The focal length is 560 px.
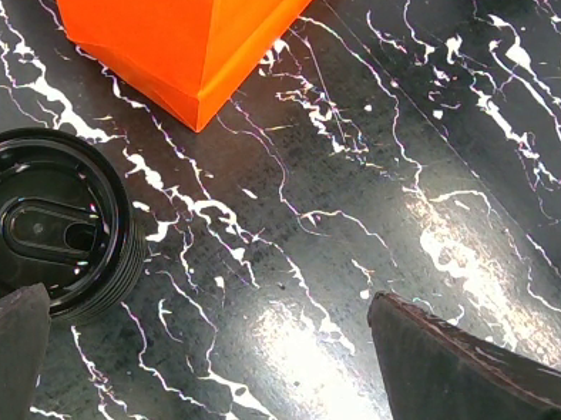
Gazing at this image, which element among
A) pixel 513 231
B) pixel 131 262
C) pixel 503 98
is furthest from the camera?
pixel 503 98

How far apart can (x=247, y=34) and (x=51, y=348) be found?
0.688 ft

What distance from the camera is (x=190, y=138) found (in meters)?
0.357

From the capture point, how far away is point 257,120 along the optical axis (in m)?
0.369

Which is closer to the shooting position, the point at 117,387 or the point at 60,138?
the point at 60,138

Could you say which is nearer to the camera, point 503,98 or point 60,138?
point 60,138

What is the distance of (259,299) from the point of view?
0.338m

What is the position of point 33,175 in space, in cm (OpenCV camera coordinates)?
(-12.0, -1.7, 25.9)

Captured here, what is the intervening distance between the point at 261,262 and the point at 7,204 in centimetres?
15.3

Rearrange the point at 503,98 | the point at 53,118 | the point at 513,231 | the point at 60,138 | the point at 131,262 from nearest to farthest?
1. the point at 60,138
2. the point at 131,262
3. the point at 53,118
4. the point at 513,231
5. the point at 503,98

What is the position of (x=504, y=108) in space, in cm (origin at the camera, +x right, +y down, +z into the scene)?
(15.4, -7.0, 40.6)

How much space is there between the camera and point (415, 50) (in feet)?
1.330

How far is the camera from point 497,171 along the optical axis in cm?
39.2

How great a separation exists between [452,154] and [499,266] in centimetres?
8.0

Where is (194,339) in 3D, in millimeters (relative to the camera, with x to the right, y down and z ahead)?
(-52, 77, 325)

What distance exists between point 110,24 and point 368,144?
0.591 feet

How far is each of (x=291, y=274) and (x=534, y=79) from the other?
22.9 cm

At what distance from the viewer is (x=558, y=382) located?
0.304 feet

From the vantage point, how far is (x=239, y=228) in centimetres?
34.8

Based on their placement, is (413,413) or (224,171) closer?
(413,413)

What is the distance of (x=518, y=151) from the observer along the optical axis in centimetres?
39.9

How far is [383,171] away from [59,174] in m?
0.209

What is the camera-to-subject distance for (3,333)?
0.361 ft
